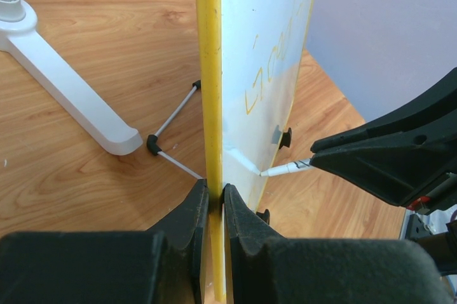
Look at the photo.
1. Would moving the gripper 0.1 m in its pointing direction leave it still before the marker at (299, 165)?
No
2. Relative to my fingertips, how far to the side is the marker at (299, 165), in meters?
From here, 0.073 m to the right.
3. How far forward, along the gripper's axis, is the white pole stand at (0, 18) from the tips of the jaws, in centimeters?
Roughly 17.7 cm.
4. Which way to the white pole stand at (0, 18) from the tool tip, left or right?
Left!
